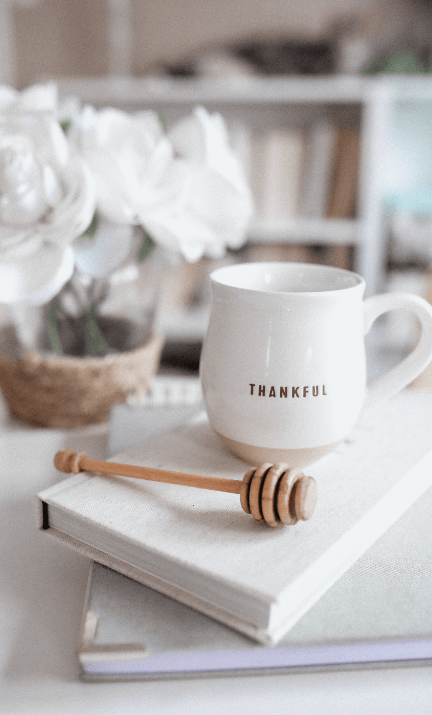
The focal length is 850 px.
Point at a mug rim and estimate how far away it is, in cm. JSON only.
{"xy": [285, 264], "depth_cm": 52.3}
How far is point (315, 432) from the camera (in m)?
0.46
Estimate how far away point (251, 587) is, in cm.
38.7
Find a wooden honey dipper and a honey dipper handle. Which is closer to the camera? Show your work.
Wooden honey dipper: pixel (254, 490), depth ≈ 41.9 cm
Honey dipper handle: pixel (141, 473), depth ≈ 46.1 cm
Compare the depths: 41.9 < 46.1
Closer to the camera: wooden honey dipper
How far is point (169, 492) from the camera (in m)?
0.46
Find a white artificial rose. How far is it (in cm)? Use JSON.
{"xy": [166, 178], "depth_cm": 56.8}
